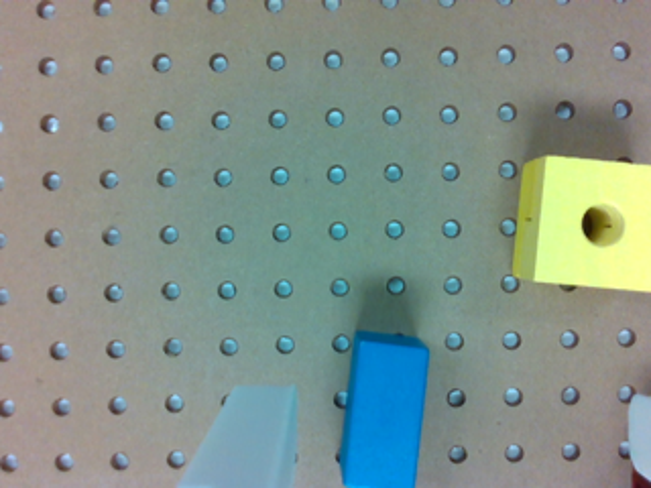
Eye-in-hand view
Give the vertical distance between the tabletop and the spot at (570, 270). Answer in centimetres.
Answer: 3.1 cm
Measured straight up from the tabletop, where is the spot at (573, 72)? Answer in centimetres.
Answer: 0.0 cm
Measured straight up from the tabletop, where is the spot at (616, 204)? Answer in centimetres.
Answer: 3.1 cm
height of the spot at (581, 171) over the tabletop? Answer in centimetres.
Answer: 3.1 cm
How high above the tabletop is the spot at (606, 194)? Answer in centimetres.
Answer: 3.1 cm
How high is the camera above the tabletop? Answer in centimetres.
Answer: 27.9 cm
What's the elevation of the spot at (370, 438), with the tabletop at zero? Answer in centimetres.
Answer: 3.1 cm
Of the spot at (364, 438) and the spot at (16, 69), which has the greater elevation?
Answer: The spot at (364, 438)
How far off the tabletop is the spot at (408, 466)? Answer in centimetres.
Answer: 3.2 cm
